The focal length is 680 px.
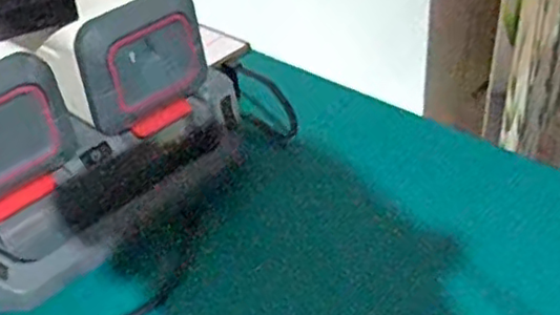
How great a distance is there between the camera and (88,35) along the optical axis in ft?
1.62

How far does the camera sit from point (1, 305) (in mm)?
465

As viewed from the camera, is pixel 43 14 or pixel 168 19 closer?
pixel 43 14

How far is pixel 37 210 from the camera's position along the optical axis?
49.8 centimetres

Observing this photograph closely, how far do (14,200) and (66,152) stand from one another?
5.6 cm

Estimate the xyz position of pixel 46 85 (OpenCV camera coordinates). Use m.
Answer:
(-0.163, -0.050, 0.470)

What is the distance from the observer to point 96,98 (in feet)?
1.70

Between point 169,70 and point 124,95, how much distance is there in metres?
0.05

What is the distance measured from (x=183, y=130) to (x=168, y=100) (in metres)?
0.03

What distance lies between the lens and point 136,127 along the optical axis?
54.5 cm

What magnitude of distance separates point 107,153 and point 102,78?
61 mm

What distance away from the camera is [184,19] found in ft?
1.79

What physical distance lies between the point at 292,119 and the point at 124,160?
0.582 feet

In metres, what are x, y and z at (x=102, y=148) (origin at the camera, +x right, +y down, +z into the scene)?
(-0.141, -0.007, 0.532)

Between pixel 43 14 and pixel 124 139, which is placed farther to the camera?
pixel 124 139

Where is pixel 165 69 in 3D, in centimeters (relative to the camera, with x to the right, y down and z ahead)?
(-9.3, -7.1, 55.1)

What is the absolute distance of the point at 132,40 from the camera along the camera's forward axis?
518 millimetres

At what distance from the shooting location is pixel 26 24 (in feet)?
1.57

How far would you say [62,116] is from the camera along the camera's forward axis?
1.620 ft

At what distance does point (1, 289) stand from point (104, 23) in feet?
0.67
